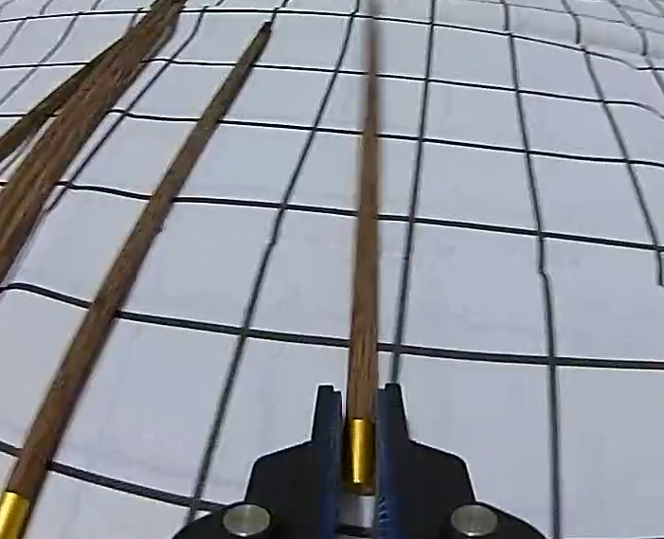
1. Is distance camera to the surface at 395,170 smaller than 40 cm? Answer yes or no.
yes
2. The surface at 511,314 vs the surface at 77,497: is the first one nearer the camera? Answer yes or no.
no
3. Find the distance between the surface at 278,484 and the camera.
9.2 cm
